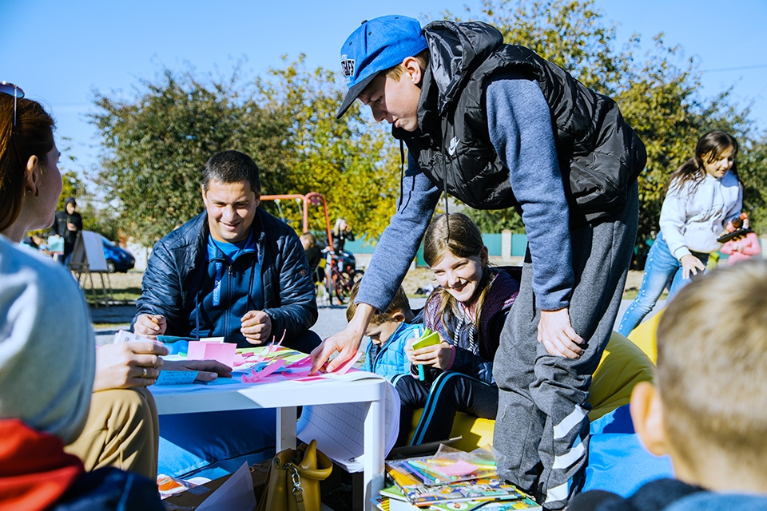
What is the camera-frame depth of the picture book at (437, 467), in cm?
216.4
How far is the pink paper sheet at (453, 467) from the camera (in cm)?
217.8
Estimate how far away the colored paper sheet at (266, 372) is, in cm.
191.4
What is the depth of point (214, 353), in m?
2.000
